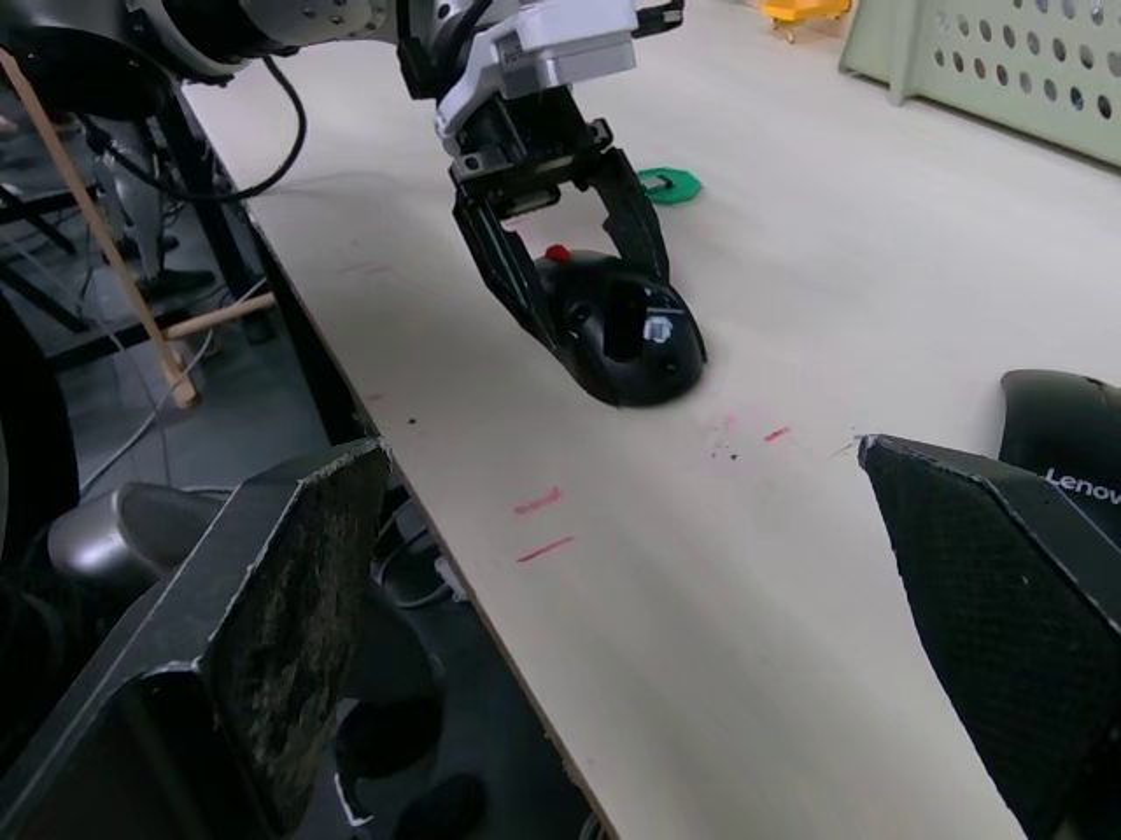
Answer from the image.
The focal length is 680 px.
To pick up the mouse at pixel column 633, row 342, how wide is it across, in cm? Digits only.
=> 5.6
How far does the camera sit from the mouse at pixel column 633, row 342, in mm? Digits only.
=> 283
